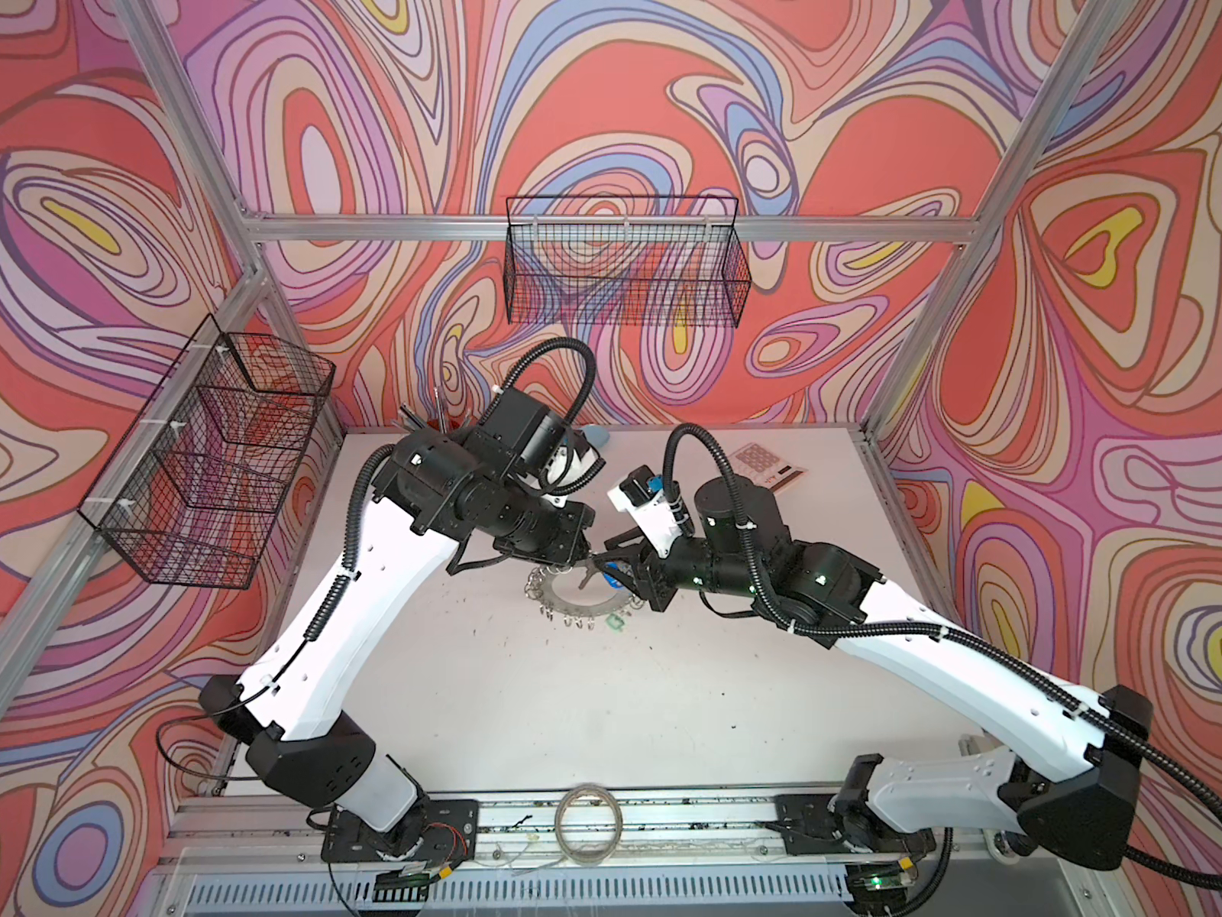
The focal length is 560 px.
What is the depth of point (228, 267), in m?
0.909
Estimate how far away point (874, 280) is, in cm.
103.2
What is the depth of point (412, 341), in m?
1.118
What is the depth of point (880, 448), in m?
1.276
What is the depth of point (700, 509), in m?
0.516
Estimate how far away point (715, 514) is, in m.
0.506
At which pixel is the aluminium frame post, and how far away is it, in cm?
(294, 335), 105.8 cm
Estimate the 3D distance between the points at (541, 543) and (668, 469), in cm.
14.4
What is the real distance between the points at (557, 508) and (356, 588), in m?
0.223
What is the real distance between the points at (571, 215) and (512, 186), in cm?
10.5
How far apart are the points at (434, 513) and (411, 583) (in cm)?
7.0
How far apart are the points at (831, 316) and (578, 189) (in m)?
0.542
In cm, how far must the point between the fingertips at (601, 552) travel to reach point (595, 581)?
3.7
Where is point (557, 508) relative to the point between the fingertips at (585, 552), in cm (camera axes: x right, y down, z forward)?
-2.8, -5.5, -8.2
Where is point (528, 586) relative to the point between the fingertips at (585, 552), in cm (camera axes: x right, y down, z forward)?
-7.3, 5.0, 5.4
